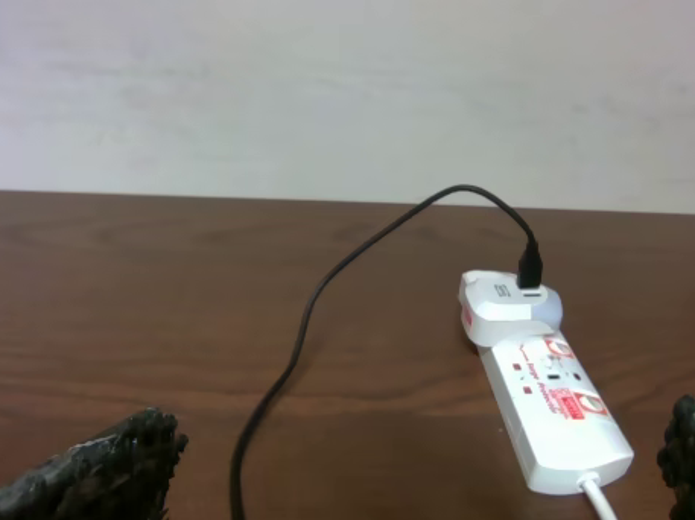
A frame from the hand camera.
**left or right of the gripper, the white adapter at (x=572, y=449)?**
right

**Can you tell how far the white adapter at (x=572, y=449) is from the camera, in centimeters? Leave out the unit.**
27.6

